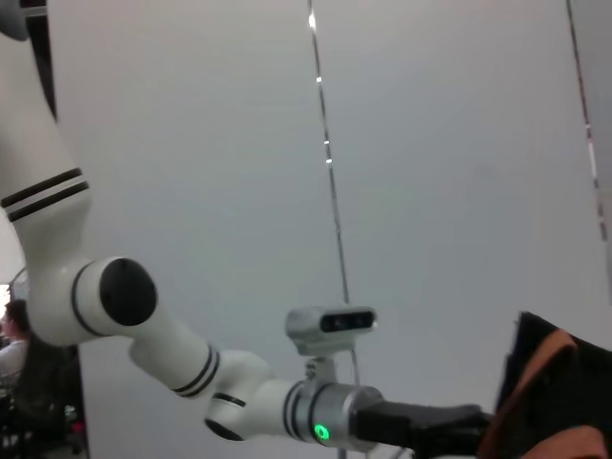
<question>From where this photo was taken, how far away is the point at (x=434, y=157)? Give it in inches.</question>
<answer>36.1 inches</answer>
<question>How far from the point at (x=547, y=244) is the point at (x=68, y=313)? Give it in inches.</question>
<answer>28.0 inches</answer>
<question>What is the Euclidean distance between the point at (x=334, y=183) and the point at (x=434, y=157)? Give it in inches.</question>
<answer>6.5 inches</answer>
